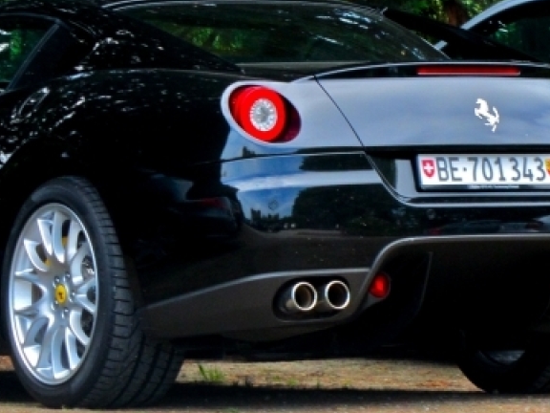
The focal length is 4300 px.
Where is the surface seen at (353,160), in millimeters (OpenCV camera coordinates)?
(251, -148, 13755)

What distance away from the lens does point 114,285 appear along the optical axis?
14102 mm

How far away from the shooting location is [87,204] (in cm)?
1427

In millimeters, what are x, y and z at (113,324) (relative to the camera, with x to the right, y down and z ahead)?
(-533, 388, 14169)

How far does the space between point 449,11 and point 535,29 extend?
7.46 m

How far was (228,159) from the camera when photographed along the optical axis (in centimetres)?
1358

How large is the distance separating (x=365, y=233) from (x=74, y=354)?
135 cm

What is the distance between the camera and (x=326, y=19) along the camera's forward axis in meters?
15.9

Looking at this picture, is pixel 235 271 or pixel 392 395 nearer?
pixel 235 271

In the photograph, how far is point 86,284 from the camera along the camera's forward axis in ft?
47.3

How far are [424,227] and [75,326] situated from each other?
137 centimetres

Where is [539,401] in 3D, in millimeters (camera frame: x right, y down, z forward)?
(979, 718, 15929)

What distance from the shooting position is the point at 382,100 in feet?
45.6

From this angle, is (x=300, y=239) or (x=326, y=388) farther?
(x=326, y=388)

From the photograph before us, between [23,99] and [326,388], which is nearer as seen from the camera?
[23,99]

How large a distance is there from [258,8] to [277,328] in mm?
2210

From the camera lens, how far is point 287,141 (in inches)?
537

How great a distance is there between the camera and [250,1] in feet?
52.3

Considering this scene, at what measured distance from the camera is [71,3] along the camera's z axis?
623 inches

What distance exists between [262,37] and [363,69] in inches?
37.3

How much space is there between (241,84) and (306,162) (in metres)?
0.33
